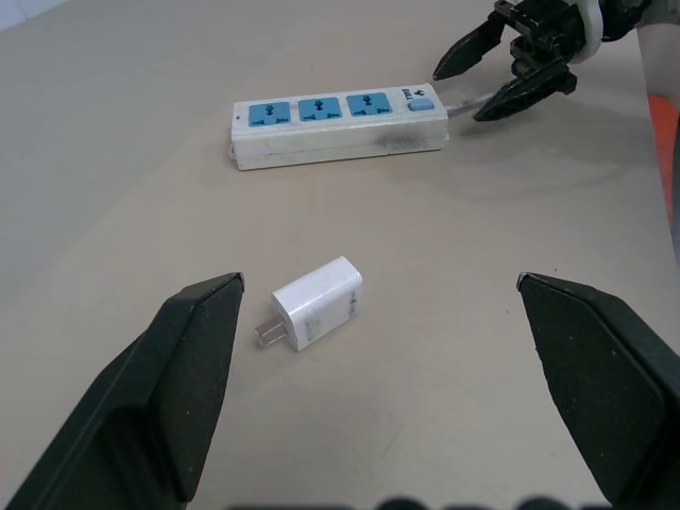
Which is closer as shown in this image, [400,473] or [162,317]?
[162,317]

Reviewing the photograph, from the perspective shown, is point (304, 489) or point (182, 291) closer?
point (182, 291)

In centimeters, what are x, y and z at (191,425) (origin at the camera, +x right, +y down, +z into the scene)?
(-2.5, 2.8, 7.0)

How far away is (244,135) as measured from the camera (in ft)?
1.067

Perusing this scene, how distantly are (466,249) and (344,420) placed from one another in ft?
0.458

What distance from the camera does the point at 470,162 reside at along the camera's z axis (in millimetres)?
344

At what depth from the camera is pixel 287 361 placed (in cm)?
23.5

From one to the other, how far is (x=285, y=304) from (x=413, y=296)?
0.280ft

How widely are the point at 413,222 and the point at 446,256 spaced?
38 millimetres

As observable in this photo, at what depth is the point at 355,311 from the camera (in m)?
0.245

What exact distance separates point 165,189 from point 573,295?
0.322m

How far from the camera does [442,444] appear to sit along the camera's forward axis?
0.204 metres

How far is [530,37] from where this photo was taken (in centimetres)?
30.7

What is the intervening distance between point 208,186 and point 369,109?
14.3cm

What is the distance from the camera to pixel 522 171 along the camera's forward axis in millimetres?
334

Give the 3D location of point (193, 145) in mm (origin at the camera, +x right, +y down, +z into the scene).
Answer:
(-130, -99, 374)

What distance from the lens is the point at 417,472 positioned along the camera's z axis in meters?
0.197

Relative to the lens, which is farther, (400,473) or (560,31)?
(560,31)

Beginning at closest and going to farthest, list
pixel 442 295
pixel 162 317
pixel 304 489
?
pixel 162 317
pixel 304 489
pixel 442 295

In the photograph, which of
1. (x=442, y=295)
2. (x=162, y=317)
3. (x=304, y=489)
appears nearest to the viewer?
(x=162, y=317)

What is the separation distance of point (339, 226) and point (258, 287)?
0.074 meters

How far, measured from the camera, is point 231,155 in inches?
14.21

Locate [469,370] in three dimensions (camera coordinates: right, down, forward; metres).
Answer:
(0.070, 0.062, 0.228)
